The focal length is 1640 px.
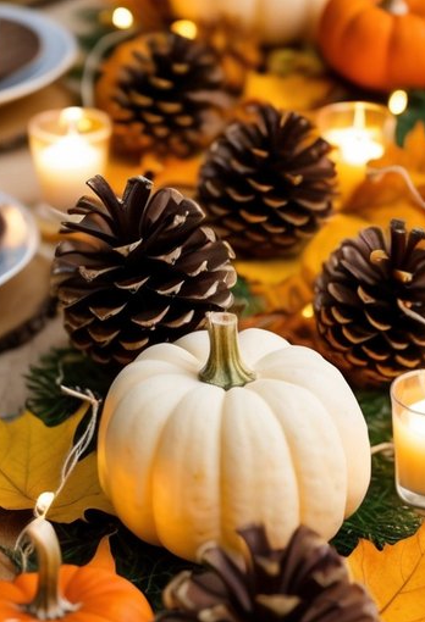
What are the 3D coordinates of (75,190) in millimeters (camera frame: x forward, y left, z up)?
(1450, 121, 106)

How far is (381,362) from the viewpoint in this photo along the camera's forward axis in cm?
119

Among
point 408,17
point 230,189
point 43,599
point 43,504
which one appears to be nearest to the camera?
point 43,599

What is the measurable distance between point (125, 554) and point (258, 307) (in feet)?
1.09

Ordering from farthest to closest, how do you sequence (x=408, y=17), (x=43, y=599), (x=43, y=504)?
(x=408, y=17) > (x=43, y=504) > (x=43, y=599)

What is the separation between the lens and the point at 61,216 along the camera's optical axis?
1.44 metres

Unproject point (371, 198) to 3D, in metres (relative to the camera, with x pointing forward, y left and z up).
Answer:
(1.47, -0.14, 0.10)

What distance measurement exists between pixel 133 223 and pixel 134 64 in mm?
402

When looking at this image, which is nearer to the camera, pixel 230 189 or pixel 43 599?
pixel 43 599

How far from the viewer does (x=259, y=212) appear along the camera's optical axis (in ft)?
4.49

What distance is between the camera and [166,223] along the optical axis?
1.16m

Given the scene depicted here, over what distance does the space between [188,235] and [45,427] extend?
169 mm

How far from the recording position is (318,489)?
101 cm

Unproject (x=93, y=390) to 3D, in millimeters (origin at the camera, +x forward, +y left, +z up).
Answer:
(1236, 90, -60)

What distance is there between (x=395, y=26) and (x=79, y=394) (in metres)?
0.69

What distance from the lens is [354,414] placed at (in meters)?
1.05

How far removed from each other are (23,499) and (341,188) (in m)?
0.50

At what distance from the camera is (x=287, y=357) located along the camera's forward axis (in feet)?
3.49

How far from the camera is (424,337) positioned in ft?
3.86

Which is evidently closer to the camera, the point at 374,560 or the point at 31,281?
the point at 374,560

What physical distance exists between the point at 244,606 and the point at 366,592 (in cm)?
10

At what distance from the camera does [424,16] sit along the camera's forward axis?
5.33 feet
